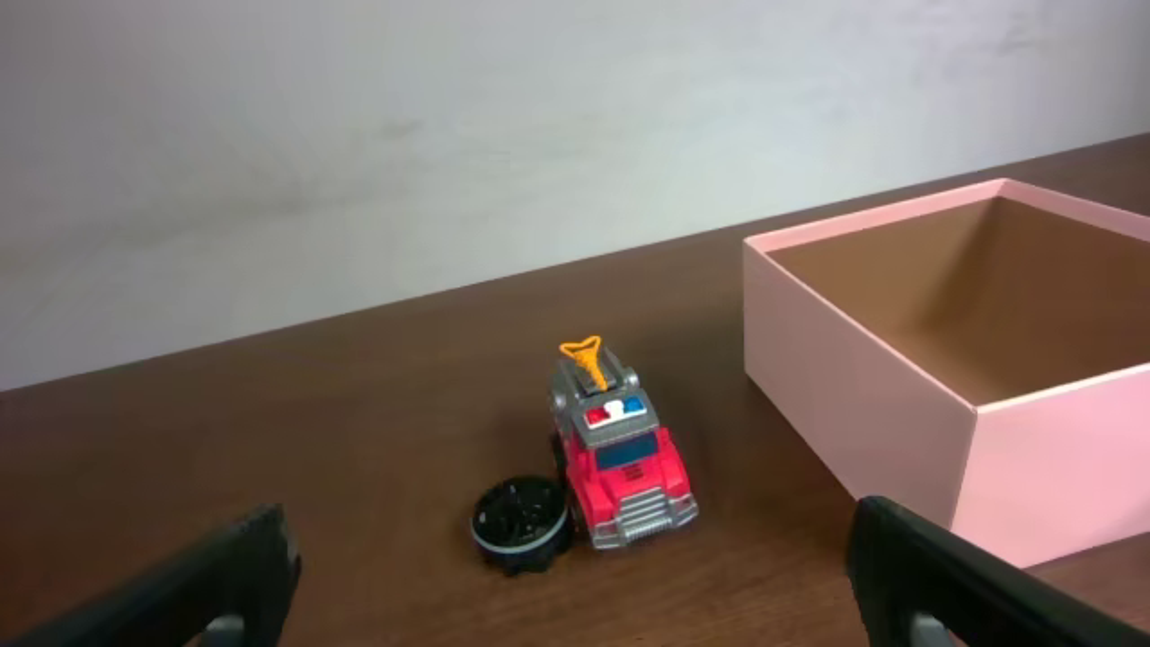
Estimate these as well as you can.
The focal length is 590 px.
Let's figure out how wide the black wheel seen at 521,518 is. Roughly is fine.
That'd be about 52 mm.
